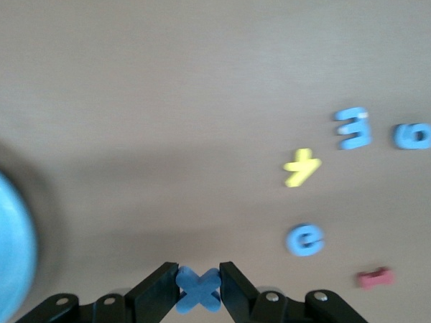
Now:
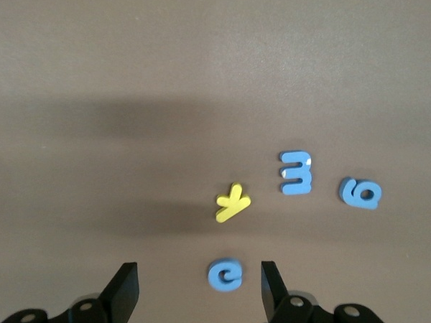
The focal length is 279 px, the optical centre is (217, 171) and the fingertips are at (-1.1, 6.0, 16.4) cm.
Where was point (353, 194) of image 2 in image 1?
[409, 138]
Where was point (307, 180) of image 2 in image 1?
[366, 132]
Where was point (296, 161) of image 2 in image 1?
[352, 117]
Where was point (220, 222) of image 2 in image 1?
[292, 186]
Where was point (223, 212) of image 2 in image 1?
[295, 177]
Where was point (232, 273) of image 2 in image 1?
[312, 236]
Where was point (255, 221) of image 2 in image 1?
[325, 179]
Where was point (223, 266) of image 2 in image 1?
[301, 231]
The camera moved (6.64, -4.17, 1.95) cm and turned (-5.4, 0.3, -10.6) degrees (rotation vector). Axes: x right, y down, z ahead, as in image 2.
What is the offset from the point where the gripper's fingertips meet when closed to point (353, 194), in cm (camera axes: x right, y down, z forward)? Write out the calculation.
Same point in image 1: (409, 138)
Lens distortion: small
With the camera's turn undone = (409, 138) rotated by (5.4, -0.3, 10.6) degrees = (414, 148)
Shift in x = 414 − 353 = 61 px
Pixels from centre = 414 − 217 = 197 px
Depth = (focal length × move right − pixels from centre × move ahead) / shift = (279 × 6.64 − 197 × 1.95) / 61 = (1852.56 − 384.15) / 61 = 1468.41 / 61 = 24.1 cm
Right of the camera ≈ 11.9 cm
Down from the camera ≈ 2.1 cm
Offset = (right, down, depth) − fingertips = (11.9, 2.1, 24.1) − (-1.1, 6.0, 16.4) = (13.0, -3.9, 7.7) cm
Between the fingers? no
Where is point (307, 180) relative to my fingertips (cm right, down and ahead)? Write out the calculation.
Same point in image 1: (366, 132)
Lens distortion: small
With the camera's turn undone = (366, 132) rotated by (5.4, -0.3, 10.6) degrees = (373, 134)
Shift in x = 373 − 307 = 66 px
Pixels from centre = 373 − 217 = 156 px
Depth = (focal length × move right − pixels from centre × move ahead) / shift = (279 × 6.64 − 156 × 1.95) / 66 = (1852.56 − 304.2) / 66 = 1548.36 / 66 = 23.5 cm
Right of the camera = (x − centre x) × depth / focal length = (307 − 217) × 23.5 / 279 = 7.6 cm
Down from the camera = (y − centre y) × depth / focal length = (180 − 171) × 23.5 / 279 = 0.8 cm
Offset = (right, down, depth) − fingertips = (7.6, 0.8, 23.5) − (-1.1, 6.0, 16.4) = (8.7, -5.2, 7.1) cm
Between the fingers? no
